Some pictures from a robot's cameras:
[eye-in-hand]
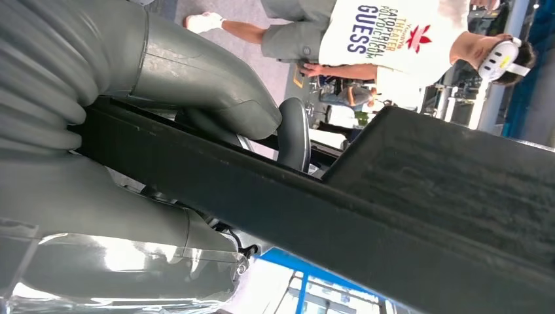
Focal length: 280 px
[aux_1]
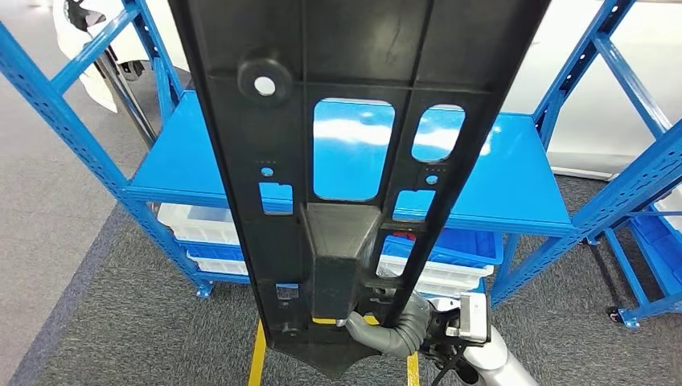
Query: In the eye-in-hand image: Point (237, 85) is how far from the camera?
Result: approx. 0.101 m
